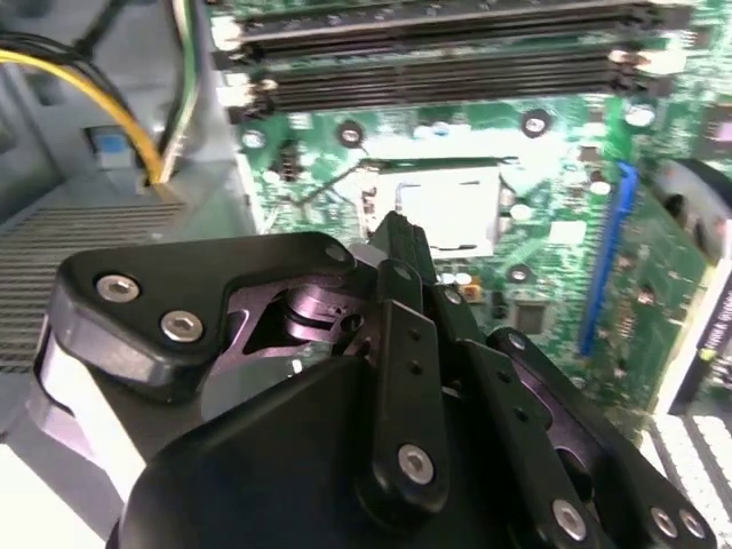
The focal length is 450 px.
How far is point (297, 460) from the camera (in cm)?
6.4
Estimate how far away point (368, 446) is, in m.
0.065
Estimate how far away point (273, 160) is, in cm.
20.4
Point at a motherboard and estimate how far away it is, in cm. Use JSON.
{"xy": [515, 125], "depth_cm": 18.2}
